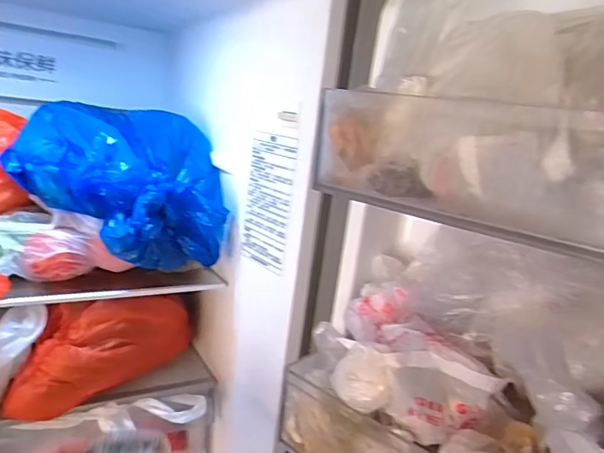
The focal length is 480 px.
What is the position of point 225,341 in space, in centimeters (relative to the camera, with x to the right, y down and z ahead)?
(-9.7, 14.6, 60.8)

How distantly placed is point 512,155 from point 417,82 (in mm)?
65

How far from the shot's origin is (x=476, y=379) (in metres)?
0.26

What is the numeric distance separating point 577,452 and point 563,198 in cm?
11.0

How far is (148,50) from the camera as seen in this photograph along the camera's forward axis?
2.559 ft

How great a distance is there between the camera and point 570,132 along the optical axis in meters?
0.20

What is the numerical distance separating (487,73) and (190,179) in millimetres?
412

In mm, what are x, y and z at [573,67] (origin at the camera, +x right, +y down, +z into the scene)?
(115, -67, 203)

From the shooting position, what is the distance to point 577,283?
247 millimetres

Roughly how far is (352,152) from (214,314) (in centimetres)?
42.8

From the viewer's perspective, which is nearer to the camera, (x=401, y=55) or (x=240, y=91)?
(x=401, y=55)

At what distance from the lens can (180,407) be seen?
0.58 m

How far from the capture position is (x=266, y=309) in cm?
51.5

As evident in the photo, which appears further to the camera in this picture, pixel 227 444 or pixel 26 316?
pixel 227 444

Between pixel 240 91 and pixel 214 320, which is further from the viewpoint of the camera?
pixel 214 320

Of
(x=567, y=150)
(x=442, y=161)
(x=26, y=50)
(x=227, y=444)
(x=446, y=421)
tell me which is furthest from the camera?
(x=26, y=50)

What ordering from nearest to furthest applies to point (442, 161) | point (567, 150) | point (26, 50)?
point (567, 150) → point (442, 161) → point (26, 50)

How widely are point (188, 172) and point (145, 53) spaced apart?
1.047 feet

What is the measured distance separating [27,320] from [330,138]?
43.3 centimetres

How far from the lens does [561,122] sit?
0.647ft

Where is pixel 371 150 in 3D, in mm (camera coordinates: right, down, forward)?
(38, -41, 259)

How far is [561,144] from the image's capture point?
0.20 metres

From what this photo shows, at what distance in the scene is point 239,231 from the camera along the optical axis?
564mm
